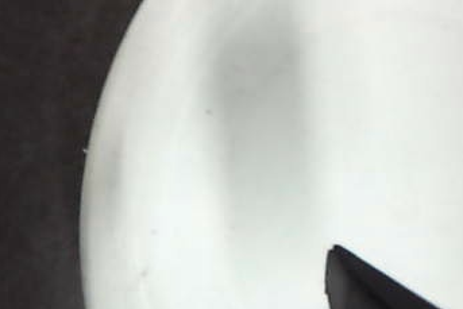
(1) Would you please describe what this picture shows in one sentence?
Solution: A smooth white surface with a curved edge and a soft grey shadow lies against a dark background, with a pointed black part in the lower right corner.
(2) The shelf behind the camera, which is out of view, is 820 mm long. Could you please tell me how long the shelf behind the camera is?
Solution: The shelf behind the camera is 820 mm long.
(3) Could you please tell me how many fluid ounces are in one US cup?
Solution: There are 8 US fluid ounces in one US cup.
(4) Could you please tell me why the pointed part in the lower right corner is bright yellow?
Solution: It's black, not yellow.
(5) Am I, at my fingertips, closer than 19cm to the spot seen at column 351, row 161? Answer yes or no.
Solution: yes
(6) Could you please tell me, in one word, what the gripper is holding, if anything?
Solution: Nothing
